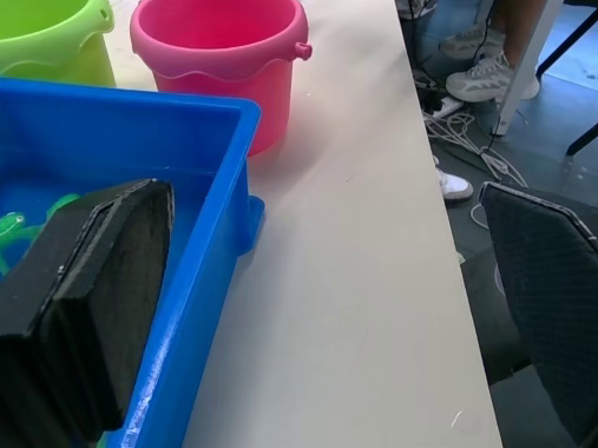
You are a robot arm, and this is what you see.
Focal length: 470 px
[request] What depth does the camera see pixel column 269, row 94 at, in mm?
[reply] About 300mm.
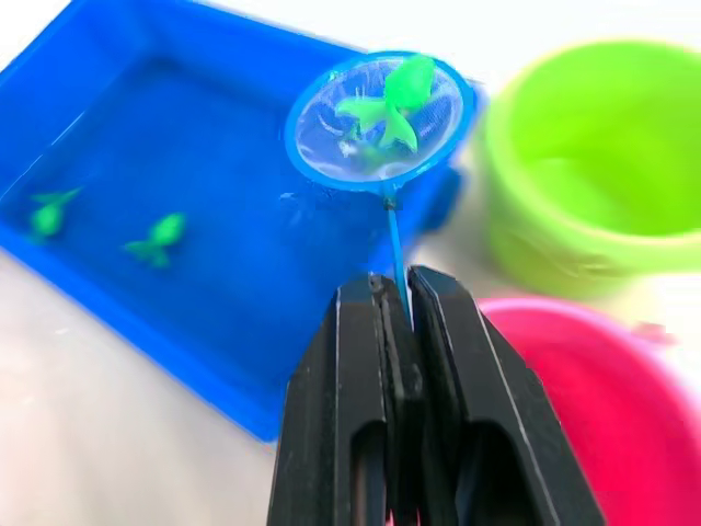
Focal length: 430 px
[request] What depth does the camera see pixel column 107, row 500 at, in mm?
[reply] About 241mm.
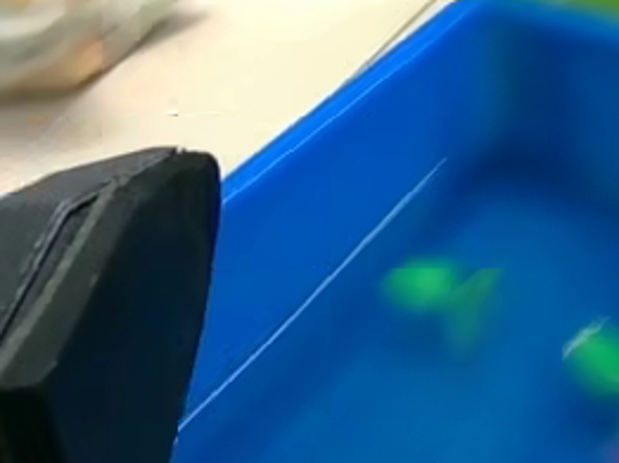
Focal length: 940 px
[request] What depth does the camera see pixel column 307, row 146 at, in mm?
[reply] About 270mm.
